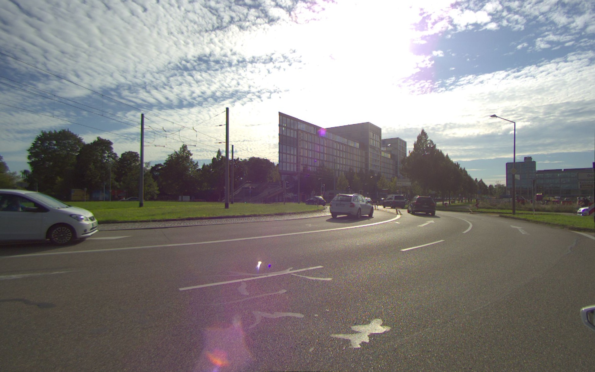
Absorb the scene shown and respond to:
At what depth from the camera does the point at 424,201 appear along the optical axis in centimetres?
2348

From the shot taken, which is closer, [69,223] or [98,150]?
[69,223]

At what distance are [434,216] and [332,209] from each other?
751 centimetres

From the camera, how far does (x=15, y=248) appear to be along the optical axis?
7.46 metres

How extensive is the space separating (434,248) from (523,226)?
955cm

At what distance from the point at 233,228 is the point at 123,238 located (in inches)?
148

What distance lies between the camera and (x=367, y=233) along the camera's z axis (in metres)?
11.0

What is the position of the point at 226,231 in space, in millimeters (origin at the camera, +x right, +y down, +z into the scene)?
(-2599, 1484, 10900)

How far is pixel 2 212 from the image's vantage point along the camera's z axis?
7.72 metres

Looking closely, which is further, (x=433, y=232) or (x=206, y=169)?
(x=206, y=169)

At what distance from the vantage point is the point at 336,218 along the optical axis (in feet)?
54.6

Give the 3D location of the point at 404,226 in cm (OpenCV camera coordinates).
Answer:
(469, 162, 1362)

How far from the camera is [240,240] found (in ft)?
29.5

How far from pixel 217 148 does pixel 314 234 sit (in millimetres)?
67325

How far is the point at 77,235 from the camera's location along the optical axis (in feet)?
30.8

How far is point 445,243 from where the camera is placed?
920cm

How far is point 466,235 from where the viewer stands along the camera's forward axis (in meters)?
10.9

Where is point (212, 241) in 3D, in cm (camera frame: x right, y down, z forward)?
(-252, 146, 876)

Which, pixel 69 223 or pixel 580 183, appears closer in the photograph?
pixel 69 223

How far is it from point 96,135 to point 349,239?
279 feet

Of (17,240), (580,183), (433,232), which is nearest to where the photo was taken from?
(17,240)

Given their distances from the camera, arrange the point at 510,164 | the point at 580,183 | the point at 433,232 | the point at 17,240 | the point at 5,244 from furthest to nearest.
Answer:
1. the point at 510,164
2. the point at 580,183
3. the point at 433,232
4. the point at 17,240
5. the point at 5,244

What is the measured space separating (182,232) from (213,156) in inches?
2556
